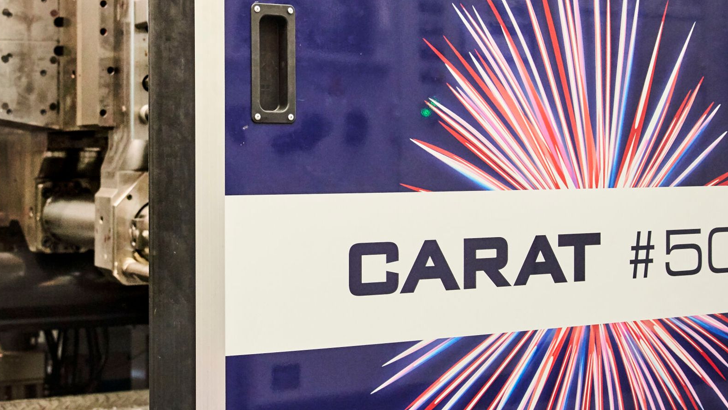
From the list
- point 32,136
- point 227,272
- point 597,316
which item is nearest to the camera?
point 227,272

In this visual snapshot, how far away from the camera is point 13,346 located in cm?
365

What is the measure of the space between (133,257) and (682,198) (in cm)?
125

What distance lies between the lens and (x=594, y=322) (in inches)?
55.6

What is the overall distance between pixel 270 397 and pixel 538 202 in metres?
0.51

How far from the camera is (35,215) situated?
292 cm

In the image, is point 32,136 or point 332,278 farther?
point 32,136

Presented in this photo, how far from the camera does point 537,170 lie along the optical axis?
4.45 ft

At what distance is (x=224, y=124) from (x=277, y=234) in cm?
17

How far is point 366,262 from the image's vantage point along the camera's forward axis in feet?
4.14

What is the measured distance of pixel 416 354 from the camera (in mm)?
1295

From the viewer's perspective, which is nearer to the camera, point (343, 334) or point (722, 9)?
point (343, 334)

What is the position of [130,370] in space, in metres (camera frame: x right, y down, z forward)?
(-1.22, 0.87, 4.63)

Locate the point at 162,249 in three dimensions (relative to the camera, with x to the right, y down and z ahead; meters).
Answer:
(-0.27, 0.06, 1.17)

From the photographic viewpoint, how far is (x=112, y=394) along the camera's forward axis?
2552mm

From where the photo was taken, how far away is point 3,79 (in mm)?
2611

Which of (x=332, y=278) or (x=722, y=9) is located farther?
(x=722, y=9)

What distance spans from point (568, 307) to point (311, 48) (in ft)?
1.90

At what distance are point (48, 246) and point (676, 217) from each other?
2103mm

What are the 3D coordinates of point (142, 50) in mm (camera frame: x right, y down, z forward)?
(-536, -373, 2141)

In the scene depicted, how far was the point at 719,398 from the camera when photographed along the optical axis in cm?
153

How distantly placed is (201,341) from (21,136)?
2104 millimetres

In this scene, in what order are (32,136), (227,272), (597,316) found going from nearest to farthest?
1. (227,272)
2. (597,316)
3. (32,136)
